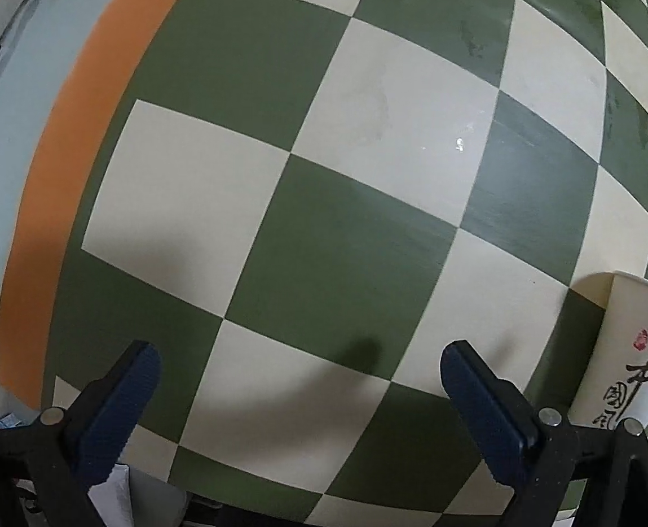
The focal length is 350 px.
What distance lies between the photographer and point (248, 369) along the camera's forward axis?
0.143 metres

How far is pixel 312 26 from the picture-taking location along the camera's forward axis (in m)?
0.129

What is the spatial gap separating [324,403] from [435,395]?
52mm

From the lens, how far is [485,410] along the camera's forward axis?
0.275 feet

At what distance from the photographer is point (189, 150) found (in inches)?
5.18

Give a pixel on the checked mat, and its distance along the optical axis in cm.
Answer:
(353, 96), 13.4 cm

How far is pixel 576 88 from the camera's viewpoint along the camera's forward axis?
5.58 inches

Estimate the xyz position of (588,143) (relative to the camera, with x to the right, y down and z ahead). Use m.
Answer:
(0.149, -0.063, 0.145)

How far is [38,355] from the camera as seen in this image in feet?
0.444

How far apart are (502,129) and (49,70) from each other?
0.768 ft

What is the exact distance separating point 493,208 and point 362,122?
70 mm

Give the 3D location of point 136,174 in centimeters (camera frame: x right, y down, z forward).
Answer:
(-8.0, -3.8, 13.1)

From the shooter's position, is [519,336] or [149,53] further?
[519,336]

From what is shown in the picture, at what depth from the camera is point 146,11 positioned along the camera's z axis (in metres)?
0.121

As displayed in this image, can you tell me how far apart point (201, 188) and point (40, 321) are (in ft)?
0.367

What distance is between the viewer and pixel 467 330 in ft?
0.487

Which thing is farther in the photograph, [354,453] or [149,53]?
[354,453]
